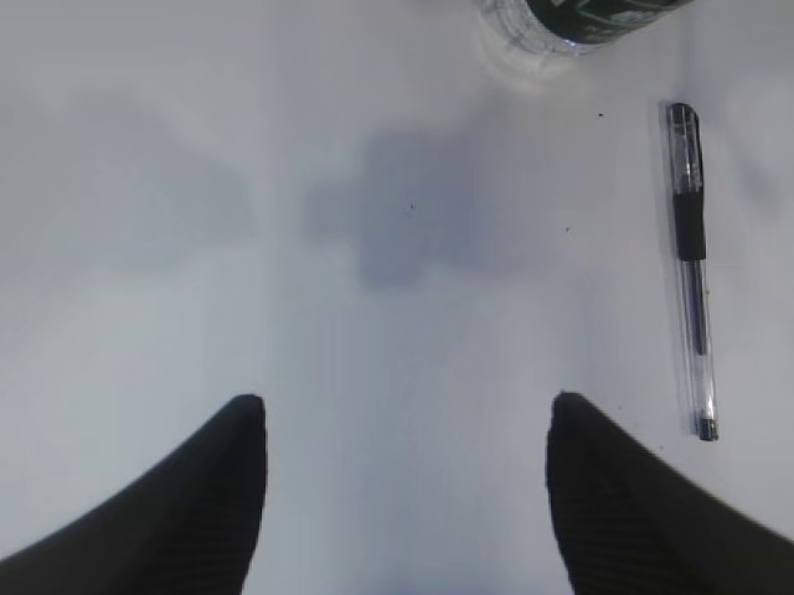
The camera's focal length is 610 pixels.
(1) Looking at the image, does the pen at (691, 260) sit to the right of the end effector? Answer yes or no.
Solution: Yes.
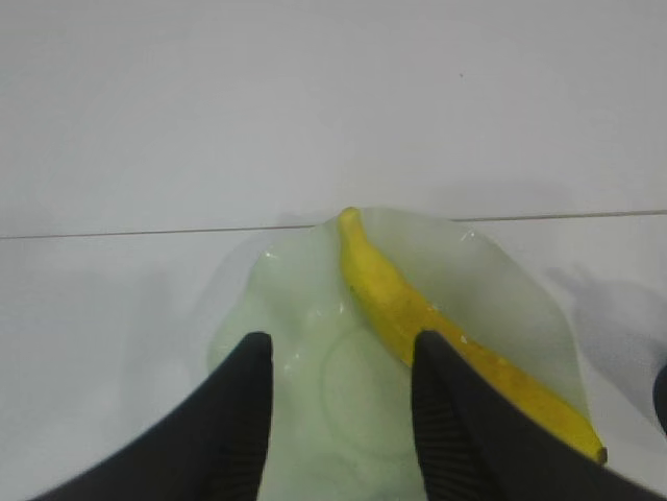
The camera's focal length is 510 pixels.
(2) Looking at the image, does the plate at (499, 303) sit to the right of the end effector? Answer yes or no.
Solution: Yes.
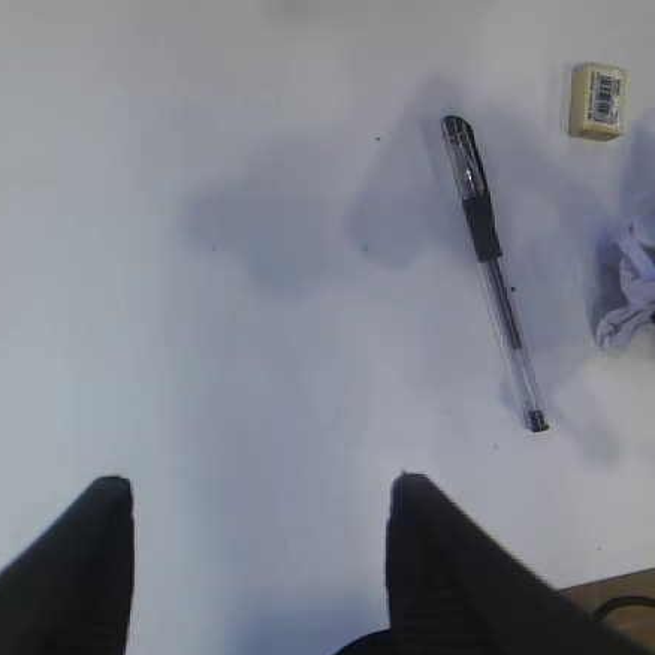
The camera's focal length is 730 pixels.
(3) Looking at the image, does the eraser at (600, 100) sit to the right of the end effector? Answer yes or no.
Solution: Yes.
